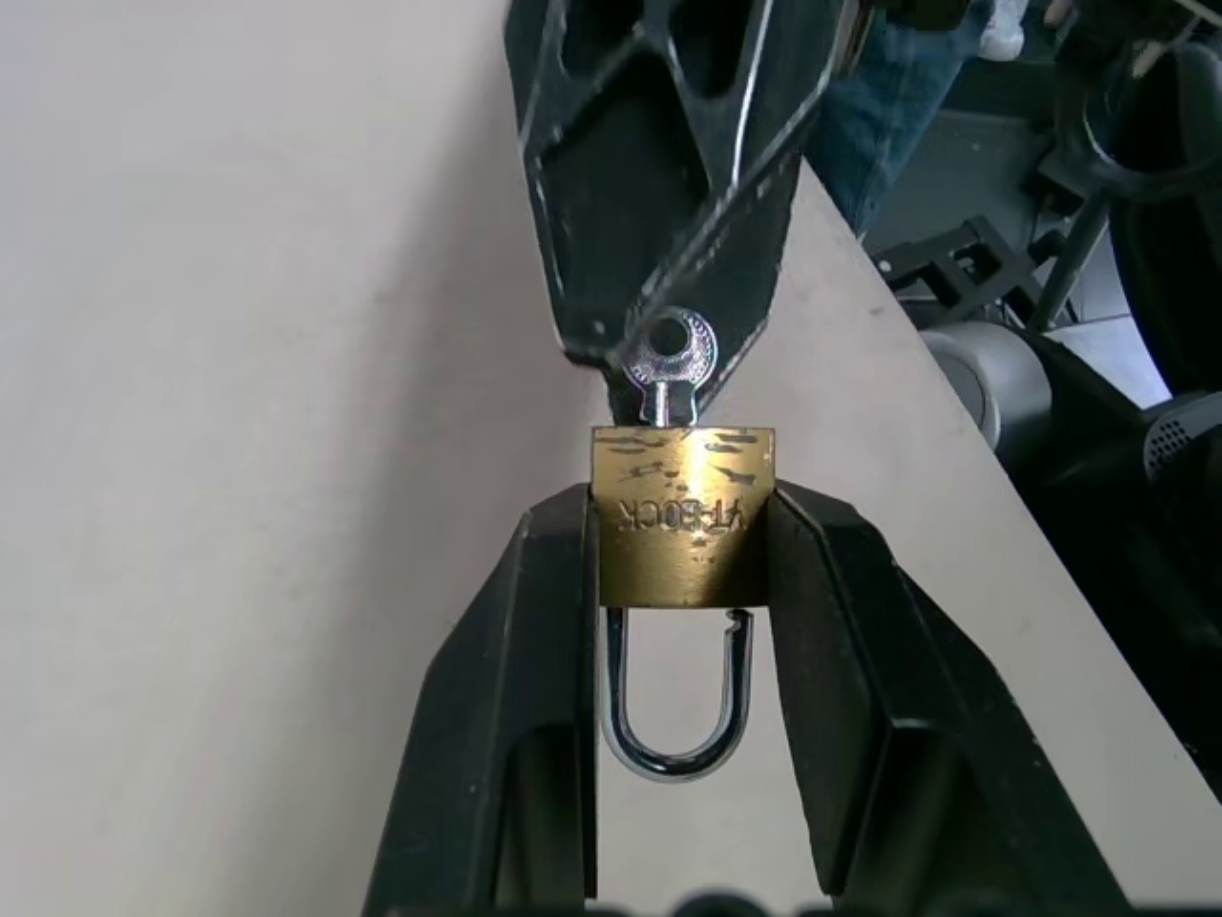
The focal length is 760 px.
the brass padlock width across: 2.0 cm.
